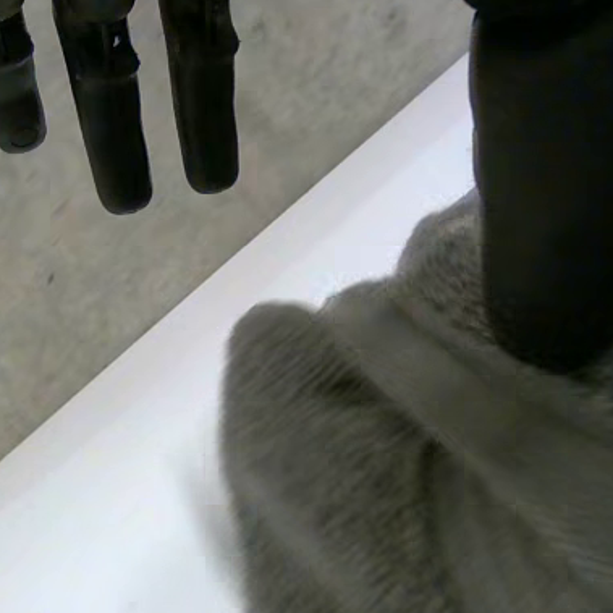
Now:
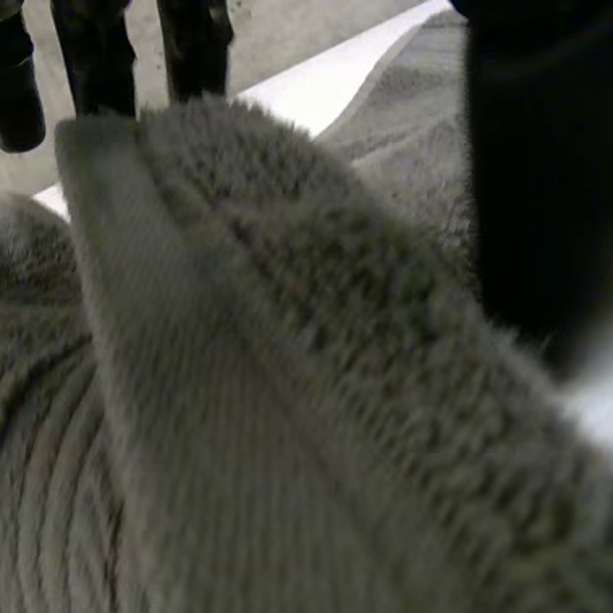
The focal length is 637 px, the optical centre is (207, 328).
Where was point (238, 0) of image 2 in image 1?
[390, 14]
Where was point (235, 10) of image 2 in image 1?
[389, 24]
